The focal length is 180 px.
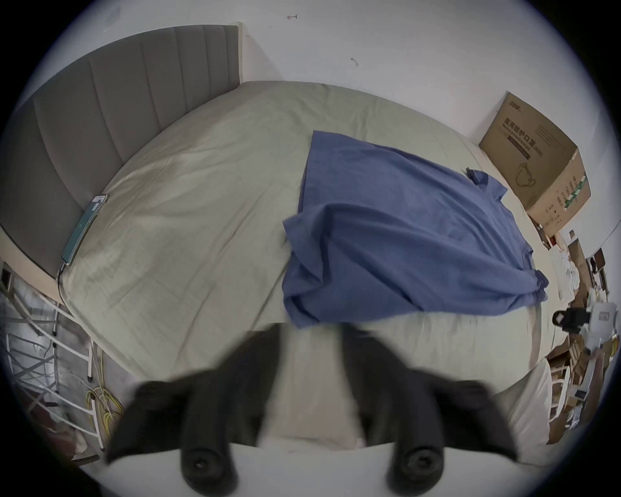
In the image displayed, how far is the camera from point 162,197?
0.719 feet

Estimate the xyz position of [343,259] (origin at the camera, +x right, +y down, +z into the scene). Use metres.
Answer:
(0.034, 0.010, 0.187)

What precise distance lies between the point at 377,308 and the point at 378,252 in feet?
0.202

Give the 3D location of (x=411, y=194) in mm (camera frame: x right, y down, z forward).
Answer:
(173, -95, 279)

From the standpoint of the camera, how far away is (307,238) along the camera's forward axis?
7.29 inches

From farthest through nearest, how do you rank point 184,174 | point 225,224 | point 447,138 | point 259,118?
point 447,138
point 259,118
point 184,174
point 225,224

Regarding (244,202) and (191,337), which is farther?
(244,202)

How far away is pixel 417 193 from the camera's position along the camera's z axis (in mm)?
283

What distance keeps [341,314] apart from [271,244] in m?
0.103

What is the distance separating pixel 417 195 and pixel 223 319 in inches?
13.30

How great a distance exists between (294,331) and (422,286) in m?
0.147

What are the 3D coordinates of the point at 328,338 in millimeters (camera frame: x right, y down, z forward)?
(16, 81, 154)

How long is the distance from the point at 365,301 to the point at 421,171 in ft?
0.978

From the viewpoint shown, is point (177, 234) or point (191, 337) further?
point (177, 234)

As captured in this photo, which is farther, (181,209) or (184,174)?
(184,174)

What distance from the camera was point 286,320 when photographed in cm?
15.8

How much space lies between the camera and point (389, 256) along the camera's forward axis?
0.635ft

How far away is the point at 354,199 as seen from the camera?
24.9cm

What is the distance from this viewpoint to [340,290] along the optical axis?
170 millimetres

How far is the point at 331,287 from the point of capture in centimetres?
17.1

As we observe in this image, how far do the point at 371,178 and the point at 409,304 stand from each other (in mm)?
207

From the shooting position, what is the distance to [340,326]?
0.155m

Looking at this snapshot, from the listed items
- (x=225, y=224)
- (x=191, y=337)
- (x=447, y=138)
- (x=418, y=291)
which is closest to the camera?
(x=191, y=337)
